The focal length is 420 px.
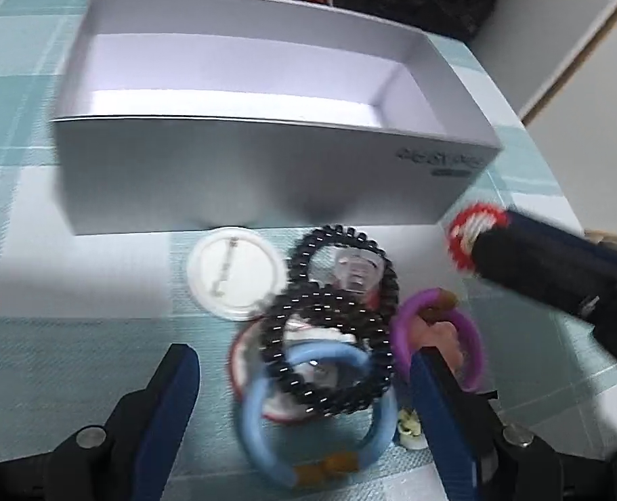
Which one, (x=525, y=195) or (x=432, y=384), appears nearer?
(x=432, y=384)

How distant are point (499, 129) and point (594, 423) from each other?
0.748 feet

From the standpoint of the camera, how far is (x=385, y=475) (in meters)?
0.14

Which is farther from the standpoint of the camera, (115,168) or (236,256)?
(236,256)

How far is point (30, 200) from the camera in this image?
15.1 centimetres

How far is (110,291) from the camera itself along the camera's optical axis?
0.15m

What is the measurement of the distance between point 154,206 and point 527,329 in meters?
0.20

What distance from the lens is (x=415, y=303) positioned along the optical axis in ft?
0.54

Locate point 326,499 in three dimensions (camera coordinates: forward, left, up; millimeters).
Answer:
(130, -7, -89)

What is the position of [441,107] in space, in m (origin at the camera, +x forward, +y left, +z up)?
(0.205, -0.071, 0.076)

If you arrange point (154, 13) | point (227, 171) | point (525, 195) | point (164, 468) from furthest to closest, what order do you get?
point (525, 195) → point (154, 13) → point (227, 171) → point (164, 468)

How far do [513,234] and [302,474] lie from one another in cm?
10.2

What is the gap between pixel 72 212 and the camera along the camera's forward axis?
5.48 inches

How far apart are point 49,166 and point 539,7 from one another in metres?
0.55

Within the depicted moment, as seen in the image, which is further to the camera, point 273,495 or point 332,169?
point 332,169

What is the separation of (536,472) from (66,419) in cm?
13.7

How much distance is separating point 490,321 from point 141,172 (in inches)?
6.87

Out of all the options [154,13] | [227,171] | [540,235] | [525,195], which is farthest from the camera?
[525,195]

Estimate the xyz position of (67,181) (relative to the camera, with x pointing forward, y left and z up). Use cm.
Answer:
(12.5, 8.3, 2.4)

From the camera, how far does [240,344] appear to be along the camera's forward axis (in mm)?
149

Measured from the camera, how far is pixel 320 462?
0.436ft

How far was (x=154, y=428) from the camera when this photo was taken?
0.257 feet

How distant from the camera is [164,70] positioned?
196 mm
